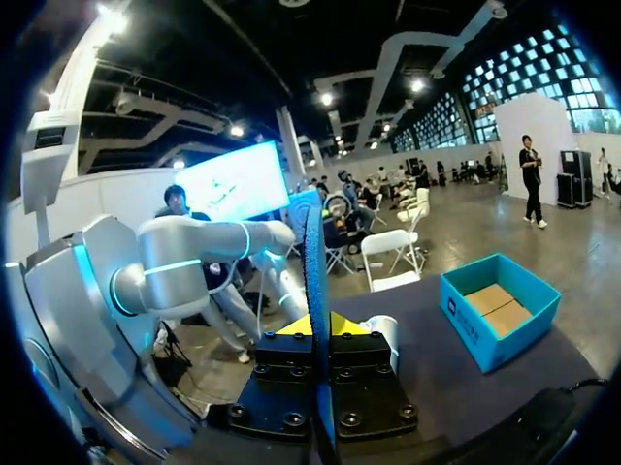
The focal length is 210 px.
Operator: the camera and the spot at pixel [461, 274] less than 0.4 meters apart?
A. Yes B. No
Robot: B
Operator: Along the viewing direction, how far away is the spot at pixel [184, 156]?
A. 1.52 meters B. 4.12 meters C. 6.80 meters D. 2.50 meters
Robot: B
Operator: If I'm looking through this camera, how far away is the spot at pixel [154, 173]?
A. 2.44 meters B. 4.01 meters
Robot: A
Operator: For this photo, is the spot at pixel [347, 279] or the spot at pixel [416, 242] closer to the camera?
A. the spot at pixel [347, 279] B. the spot at pixel [416, 242]
Robot: A
Operator: nearer the camera? the spot at pixel [277, 200] or the spot at pixel [337, 362]
A. the spot at pixel [337, 362] B. the spot at pixel [277, 200]
Robot: A
Operator: Please compute the straight-line distance between the spot at pixel [461, 274] and the spot at pixel [154, 173].
A. 4.02 meters B. 14.45 meters C. 27.41 meters D. 7.62 meters
Robot: A
Operator: For the log: distance between the spot at pixel [184, 156] and the spot at pixel [277, 200]?
A. 2.90 meters B. 4.33 meters
Robot: B
